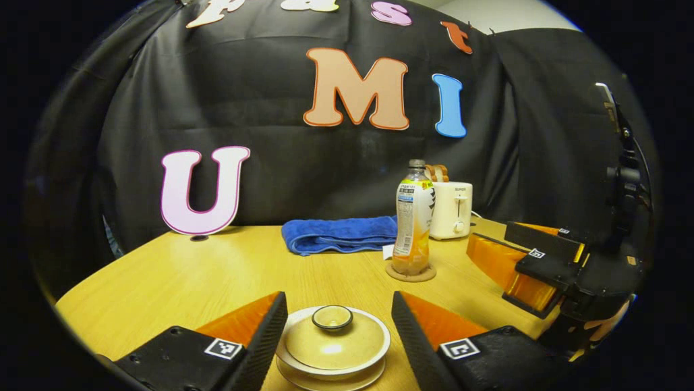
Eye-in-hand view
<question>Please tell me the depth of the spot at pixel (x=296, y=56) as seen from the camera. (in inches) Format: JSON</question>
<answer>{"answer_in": 21.9}</answer>
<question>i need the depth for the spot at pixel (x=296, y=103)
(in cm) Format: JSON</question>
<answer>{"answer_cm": 58.5}</answer>
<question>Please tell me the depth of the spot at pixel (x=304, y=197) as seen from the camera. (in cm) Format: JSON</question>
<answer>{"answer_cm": 63.7}</answer>
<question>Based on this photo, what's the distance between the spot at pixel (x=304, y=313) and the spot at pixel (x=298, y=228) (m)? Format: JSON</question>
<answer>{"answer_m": 0.374}</answer>
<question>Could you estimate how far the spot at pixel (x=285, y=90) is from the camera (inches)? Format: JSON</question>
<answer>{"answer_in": 22.4}</answer>
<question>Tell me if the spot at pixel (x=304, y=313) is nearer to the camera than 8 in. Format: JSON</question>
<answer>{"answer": true}</answer>
